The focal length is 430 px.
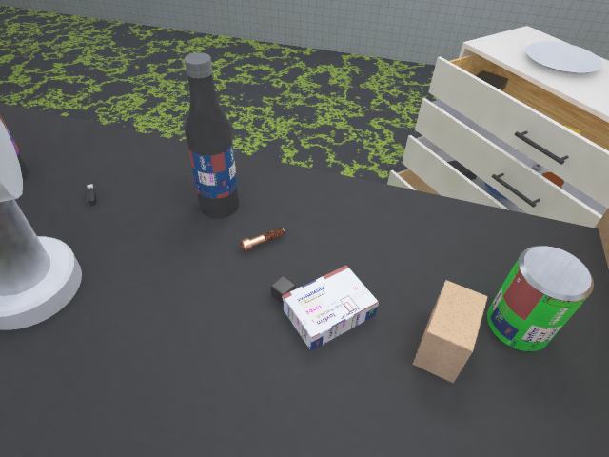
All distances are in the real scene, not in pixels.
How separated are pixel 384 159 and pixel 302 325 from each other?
165.8cm

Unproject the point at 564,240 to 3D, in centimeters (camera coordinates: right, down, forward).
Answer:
(38.3, 1.8, 63.5)

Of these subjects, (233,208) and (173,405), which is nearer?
(173,405)

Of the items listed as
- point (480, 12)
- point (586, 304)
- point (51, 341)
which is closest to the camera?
point (51, 341)

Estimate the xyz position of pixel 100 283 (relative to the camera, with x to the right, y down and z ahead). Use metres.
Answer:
(-0.263, 0.071, 0.556)

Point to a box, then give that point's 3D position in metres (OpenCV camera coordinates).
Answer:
(329, 307), at (0.030, 0.092, 0.506)

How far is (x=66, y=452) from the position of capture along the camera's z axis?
1.363ft

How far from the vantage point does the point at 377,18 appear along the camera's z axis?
2659mm

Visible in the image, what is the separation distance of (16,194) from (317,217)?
38.0cm

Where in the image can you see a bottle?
(209,142)

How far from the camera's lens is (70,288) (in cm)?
52.8

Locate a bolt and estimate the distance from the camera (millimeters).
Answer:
[261,239], 599 millimeters

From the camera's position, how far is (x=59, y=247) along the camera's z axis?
0.550 metres

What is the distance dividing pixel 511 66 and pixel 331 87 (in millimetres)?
1397

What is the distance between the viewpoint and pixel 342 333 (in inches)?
20.23

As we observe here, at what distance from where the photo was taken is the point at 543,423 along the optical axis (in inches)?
17.67

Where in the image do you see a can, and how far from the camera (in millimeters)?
(539,297), 440 millimeters

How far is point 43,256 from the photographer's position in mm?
511

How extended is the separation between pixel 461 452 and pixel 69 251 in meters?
0.506

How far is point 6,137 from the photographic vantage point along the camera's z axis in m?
0.444

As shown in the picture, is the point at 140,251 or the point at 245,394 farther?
the point at 140,251
